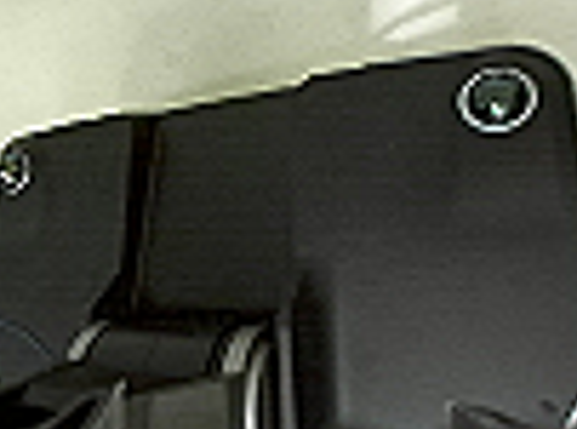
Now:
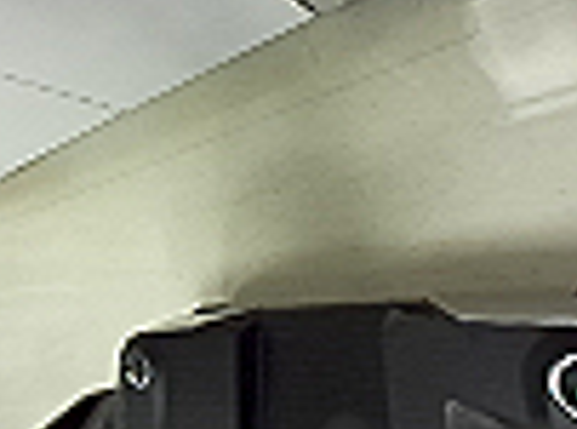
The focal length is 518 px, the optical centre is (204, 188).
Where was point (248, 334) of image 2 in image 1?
[144, 125]
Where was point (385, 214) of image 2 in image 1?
[294, 47]
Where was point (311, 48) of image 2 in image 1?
out of view
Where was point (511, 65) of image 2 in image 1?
out of view
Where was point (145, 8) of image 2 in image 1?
out of view
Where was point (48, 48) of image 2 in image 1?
out of view
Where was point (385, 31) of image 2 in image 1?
out of view
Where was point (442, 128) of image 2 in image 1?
out of view
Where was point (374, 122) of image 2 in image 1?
out of view
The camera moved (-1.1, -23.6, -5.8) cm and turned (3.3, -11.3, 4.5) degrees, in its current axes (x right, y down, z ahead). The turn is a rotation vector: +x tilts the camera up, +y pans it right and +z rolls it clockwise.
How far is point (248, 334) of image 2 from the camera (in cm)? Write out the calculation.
In image 1: (144, 125)
Lens distortion: small
With the camera's turn undone = (144, 125) rotated by (-3.3, 11.3, -4.5) degrees = (243, 156)
Parallax in y = 156 - 334 = -178 px
Pixels from centre = 156 - 188 = -32 px
Depth = (focal length * move down - pixels from centre * move ahead) / parallax = (518 * (-23.6) - (-32) * (-5.8)) / (-178) = (-12224.8 - 185.6) / (-178) = -12410.4 / (-178) = 69.7 cm
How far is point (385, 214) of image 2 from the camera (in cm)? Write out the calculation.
In image 1: (294, 47)
Lens distortion: small
With the camera's turn undone = (294, 47) rotated by (-3.3, 11.3, -4.5) degrees = (391, 61)
Parallax in y = 61 - 214 = -153 px
Pixels from centre = 61 - 188 = -127 px
Depth = (focal length * move down - pixels from centre * move ahead) / parallax = (518 * (-23.6) - (-127) * (-5.8)) / (-153) = (-12224.8 - 736.6) / (-153) = -12961.4 / (-153) = 84.7 cm
